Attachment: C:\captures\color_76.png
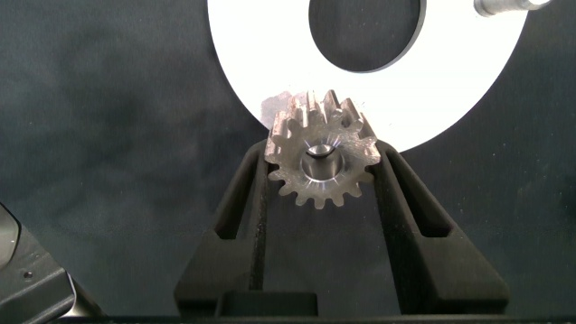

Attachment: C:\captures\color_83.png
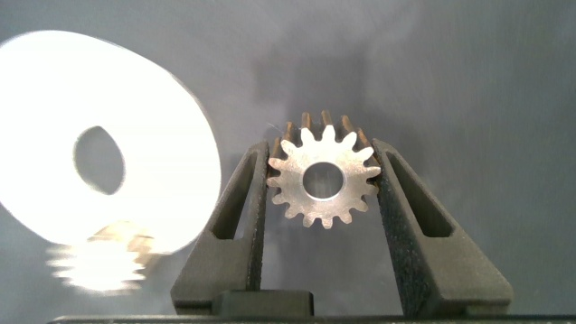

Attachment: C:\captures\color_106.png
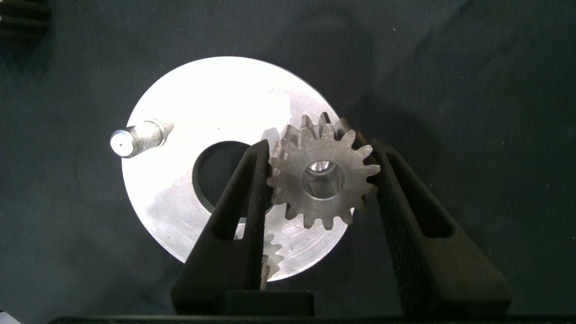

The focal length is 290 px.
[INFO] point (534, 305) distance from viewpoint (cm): 17.4
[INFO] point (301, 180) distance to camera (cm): 10.5
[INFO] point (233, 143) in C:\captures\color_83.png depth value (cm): 17.1
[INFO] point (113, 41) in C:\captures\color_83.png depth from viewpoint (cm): 16.0
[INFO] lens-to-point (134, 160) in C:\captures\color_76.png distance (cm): 16.6
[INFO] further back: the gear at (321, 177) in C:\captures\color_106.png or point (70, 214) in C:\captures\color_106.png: point (70, 214) in C:\captures\color_106.png
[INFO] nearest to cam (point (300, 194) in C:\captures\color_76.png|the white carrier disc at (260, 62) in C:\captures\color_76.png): point (300, 194) in C:\captures\color_76.png
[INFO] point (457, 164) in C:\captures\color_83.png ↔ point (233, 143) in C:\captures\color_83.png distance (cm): 12.7
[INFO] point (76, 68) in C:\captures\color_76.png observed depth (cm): 14.6
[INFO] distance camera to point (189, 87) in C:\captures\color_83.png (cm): 16.4
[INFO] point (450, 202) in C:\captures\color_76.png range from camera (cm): 16.9
